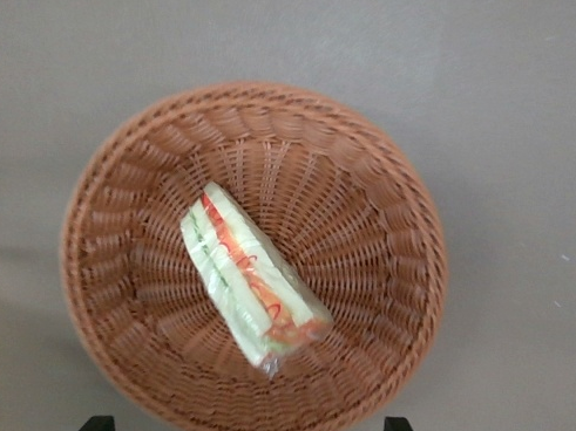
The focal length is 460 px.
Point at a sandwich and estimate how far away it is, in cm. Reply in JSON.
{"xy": [252, 281], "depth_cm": 30.1}
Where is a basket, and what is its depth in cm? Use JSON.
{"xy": [144, 376], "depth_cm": 39.4}
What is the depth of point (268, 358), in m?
0.279
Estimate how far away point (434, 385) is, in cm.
43.2
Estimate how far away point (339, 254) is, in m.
0.373
